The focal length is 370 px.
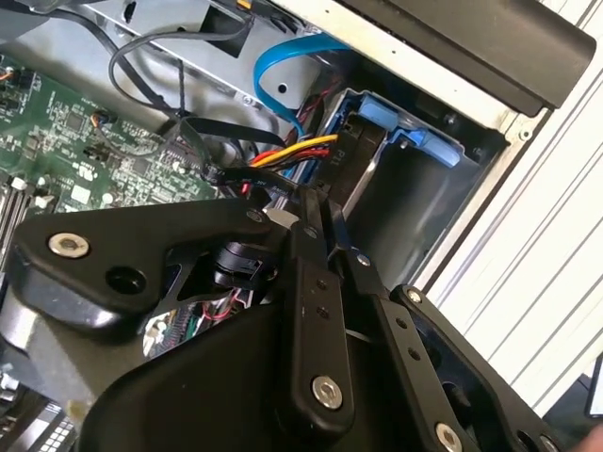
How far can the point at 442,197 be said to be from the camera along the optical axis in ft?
0.630

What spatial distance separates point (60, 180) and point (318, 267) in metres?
0.292

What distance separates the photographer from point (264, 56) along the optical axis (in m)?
0.156

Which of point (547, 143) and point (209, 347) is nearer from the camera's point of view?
point (209, 347)

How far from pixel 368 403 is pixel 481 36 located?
0.136 metres

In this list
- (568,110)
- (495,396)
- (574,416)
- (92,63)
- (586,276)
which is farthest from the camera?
(574,416)

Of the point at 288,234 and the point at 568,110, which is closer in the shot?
the point at 288,234

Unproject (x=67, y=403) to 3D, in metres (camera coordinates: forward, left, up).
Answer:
(0.063, 0.040, -0.031)

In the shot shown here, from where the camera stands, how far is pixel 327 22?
13.6 centimetres

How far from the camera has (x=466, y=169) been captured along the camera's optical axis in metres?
0.171

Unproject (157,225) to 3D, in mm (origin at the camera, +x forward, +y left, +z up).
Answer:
(89, 34, 0)

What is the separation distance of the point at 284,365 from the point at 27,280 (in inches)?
1.91

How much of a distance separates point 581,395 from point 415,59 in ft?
2.093

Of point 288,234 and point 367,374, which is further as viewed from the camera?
point 288,234

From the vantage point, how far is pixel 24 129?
0.293 m

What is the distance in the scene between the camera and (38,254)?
6.6cm

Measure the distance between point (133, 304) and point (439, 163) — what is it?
0.617ft

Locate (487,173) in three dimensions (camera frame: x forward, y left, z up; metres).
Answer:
(0.155, -0.078, 0.022)

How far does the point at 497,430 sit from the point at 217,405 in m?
0.061

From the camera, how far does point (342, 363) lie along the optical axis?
0.072 m

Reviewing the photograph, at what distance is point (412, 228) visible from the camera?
0.208 m

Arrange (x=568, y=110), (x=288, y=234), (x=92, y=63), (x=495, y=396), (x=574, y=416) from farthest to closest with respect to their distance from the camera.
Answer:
(x=574, y=416) > (x=568, y=110) > (x=92, y=63) > (x=288, y=234) > (x=495, y=396)

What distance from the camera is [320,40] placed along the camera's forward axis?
0.491ft
